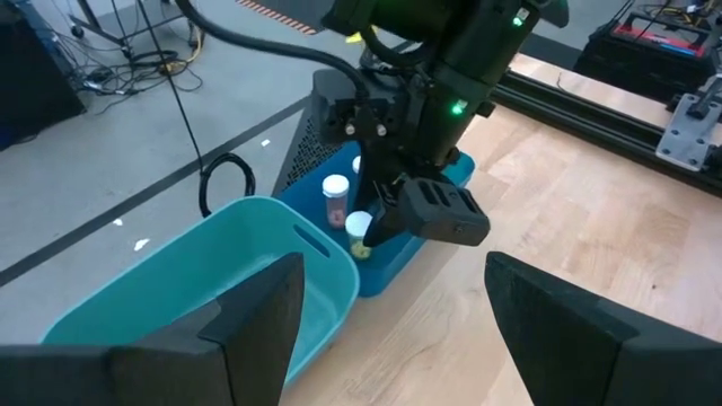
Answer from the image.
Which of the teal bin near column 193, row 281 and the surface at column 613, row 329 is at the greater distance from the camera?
The teal bin near column 193, row 281
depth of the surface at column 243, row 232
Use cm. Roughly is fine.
~35 cm
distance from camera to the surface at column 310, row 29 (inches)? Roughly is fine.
~102 in
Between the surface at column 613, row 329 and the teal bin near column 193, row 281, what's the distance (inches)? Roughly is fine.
~13 in
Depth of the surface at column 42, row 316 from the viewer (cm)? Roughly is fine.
~119 cm
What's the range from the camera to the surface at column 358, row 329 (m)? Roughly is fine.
~0.33 m
